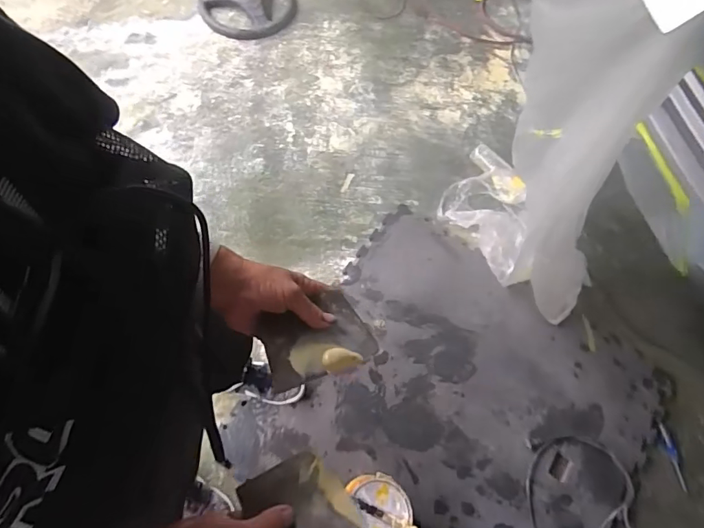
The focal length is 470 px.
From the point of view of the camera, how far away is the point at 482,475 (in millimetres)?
1390

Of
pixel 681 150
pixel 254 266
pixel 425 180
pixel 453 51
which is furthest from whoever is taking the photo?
pixel 453 51

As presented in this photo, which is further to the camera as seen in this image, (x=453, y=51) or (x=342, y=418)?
(x=453, y=51)

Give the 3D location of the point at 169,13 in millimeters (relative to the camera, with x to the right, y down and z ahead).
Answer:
(-796, -1092, 1937)

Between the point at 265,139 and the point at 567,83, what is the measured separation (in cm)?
112.2

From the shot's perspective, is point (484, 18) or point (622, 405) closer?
point (622, 405)

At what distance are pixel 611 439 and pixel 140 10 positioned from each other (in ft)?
7.807

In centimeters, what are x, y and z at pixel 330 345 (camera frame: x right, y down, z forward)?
(-2.4, 8.6, 51.0)

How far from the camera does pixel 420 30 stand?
2069 mm

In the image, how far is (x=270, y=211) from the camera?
165.9cm

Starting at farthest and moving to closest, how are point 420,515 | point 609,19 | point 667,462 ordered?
point 667,462
point 420,515
point 609,19

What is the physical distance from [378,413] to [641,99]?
1.035 m

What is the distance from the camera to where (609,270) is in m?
1.703

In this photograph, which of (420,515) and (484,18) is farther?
(484,18)

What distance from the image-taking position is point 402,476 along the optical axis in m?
1.344

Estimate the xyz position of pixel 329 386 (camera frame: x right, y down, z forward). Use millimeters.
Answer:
(-71, 366, 1455)

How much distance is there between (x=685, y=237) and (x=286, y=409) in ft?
3.664

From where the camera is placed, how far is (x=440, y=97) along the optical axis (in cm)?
194.0

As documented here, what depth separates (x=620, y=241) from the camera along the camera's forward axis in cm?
175.0

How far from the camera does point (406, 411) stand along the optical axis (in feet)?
4.693

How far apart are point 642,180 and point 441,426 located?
2.790 feet

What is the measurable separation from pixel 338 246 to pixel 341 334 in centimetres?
112.7

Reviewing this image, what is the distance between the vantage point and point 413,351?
4.937ft
